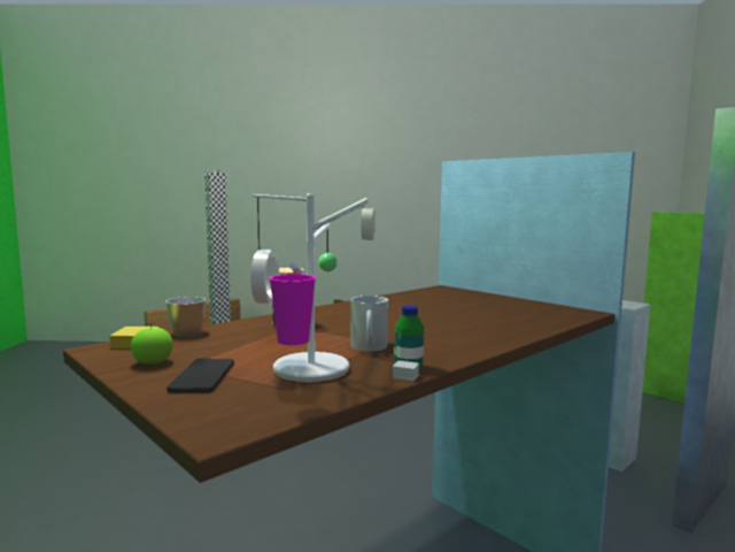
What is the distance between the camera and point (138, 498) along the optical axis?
6.617 feet

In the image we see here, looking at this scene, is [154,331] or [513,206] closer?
[154,331]

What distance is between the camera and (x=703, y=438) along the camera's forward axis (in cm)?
178.8

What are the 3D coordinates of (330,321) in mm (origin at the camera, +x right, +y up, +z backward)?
(-96, -116, -1343)

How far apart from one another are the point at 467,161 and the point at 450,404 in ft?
2.870

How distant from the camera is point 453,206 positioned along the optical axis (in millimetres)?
1837

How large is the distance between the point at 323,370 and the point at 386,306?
0.769 feet

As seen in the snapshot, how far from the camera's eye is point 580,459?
1581mm

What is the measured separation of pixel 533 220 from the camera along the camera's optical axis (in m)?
1.618

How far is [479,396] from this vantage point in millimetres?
1833

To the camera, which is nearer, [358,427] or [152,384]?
[152,384]

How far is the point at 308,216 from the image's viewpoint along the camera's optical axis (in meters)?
0.919

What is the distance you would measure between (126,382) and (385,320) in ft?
1.639

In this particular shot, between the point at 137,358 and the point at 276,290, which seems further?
the point at 137,358

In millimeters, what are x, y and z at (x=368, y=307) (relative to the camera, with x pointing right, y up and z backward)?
(1, -65, -1073)

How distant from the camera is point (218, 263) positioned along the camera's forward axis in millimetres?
2354

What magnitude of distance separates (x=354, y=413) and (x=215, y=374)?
27.2 cm
